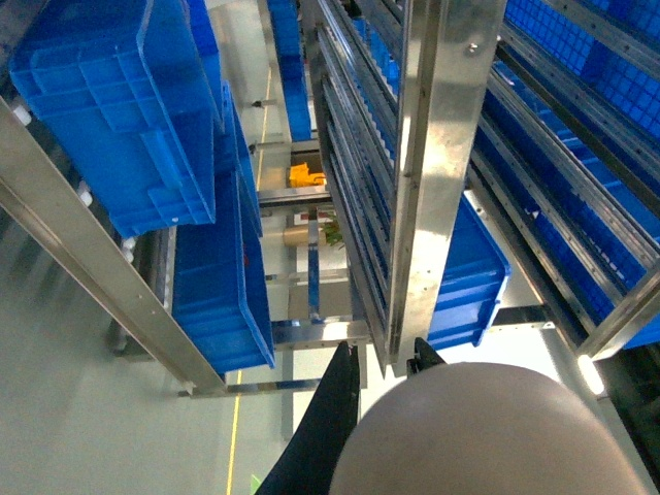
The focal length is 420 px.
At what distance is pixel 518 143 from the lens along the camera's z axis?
3.623 feet

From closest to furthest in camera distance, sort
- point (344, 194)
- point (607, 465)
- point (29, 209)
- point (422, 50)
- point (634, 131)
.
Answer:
point (607, 465) → point (422, 50) → point (29, 209) → point (634, 131) → point (344, 194)

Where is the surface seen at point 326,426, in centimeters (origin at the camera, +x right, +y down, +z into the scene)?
(-0.2, 3.2, 7.9)

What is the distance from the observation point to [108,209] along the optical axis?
62.5cm

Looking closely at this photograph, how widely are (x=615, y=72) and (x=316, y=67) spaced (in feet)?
2.659

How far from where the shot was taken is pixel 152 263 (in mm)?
874

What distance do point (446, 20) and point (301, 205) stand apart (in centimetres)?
122.3

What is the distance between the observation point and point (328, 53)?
114.9 cm

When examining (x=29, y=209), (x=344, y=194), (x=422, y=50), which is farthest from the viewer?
(x=344, y=194)

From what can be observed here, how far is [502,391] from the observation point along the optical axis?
7.7 cm

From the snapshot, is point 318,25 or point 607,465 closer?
point 607,465

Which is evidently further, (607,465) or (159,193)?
(159,193)

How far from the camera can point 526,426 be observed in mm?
70

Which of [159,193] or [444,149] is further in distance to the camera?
[159,193]

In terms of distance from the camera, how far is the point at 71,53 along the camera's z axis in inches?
18.59

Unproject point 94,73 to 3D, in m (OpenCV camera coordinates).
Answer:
(-0.283, -0.214, 0.480)

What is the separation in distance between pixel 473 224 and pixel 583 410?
2.758 feet

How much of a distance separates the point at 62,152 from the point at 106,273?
0.189 meters

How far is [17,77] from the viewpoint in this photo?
0.468 metres

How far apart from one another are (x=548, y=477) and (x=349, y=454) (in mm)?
33

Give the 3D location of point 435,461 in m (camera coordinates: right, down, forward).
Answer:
(0.016, 0.034, 0.068)

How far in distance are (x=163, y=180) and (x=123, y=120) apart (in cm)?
10.4

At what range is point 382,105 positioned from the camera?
2.436 ft
